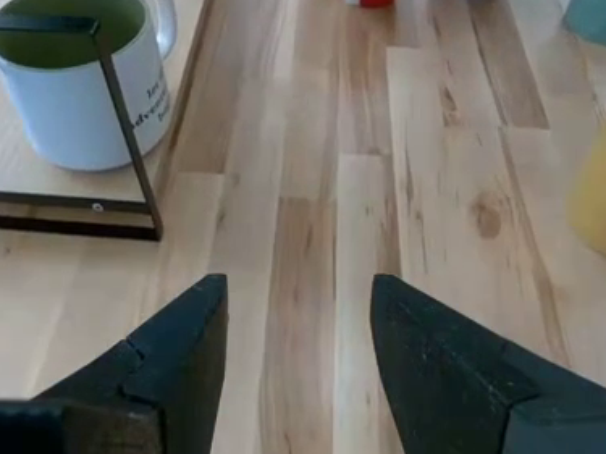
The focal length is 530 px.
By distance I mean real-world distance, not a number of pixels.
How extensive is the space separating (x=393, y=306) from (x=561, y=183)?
1.228 ft

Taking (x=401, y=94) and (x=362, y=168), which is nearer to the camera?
(x=362, y=168)

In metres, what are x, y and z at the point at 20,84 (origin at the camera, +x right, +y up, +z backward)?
(-0.158, 0.079, -0.276)

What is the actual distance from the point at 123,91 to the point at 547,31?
1.420 feet

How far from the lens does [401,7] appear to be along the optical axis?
21.54 inches

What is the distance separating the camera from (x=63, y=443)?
35 millimetres

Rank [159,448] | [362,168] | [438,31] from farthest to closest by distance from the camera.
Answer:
[438,31], [362,168], [159,448]

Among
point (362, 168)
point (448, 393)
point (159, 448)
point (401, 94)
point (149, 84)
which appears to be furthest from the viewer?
point (401, 94)

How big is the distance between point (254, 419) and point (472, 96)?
0.332 meters

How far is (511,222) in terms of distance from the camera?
1.290 ft

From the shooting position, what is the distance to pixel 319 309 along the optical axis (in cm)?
34.5

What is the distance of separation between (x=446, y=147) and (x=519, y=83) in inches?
4.45

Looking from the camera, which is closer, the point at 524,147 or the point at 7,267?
the point at 7,267

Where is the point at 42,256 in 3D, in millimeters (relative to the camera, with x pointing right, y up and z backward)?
(-183, -21, -354)

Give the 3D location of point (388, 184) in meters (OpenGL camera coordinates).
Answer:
(0.065, 0.032, -0.408)

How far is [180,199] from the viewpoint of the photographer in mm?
389

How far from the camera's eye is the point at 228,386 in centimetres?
31.1

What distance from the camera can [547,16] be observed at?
21.44 inches

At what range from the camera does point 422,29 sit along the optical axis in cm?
52.6

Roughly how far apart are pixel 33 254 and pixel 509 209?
1.138 feet

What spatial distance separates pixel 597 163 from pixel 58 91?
333mm

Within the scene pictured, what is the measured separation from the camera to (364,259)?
36.8cm

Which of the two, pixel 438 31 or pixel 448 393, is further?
pixel 438 31
